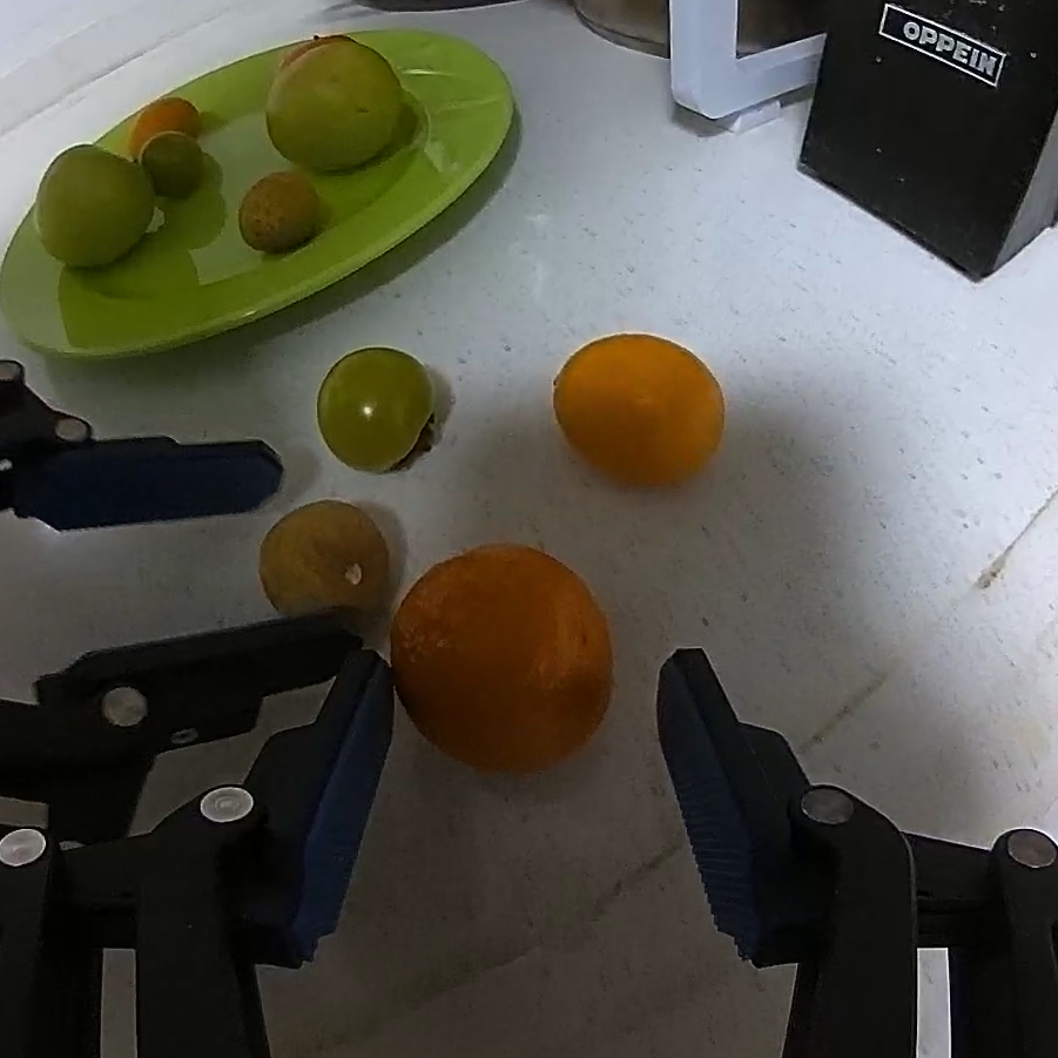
Operator: Quick check: is the small orange @ (498,641) less than 0.02 metres wide? Reply YES or NO.
Robot: NO
Operator: Against the small orange @ (498,641), is the green plate @ (191,281) farther from or nearer to the camera? Reply farther or closer.
Robot: farther
Operator: Relative to where the small orange @ (498,641) is, is the black knife block @ (974,149) closer to the lens or farther from it?
Robot: farther
Operator: Getting the small orange @ (498,641) to the black knife block @ (974,149) means moving it which way on screen, right or left?
Robot: right
Operator: Looking at the picture, would you say the green plate @ (191,281) is left or right of the small orange @ (498,641)?
Robot: left
Operator: In the displayed image, does the black knife block @ (974,149) lie down or up relative to the small orange @ (498,641)?
Robot: up
